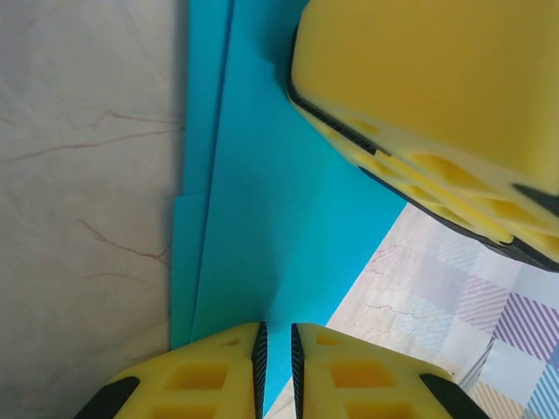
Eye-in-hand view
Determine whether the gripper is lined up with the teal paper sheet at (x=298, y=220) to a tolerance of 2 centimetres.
no
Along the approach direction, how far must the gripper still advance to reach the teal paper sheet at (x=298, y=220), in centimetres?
1 centimetre
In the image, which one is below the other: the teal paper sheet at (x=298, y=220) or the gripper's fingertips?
the gripper's fingertips
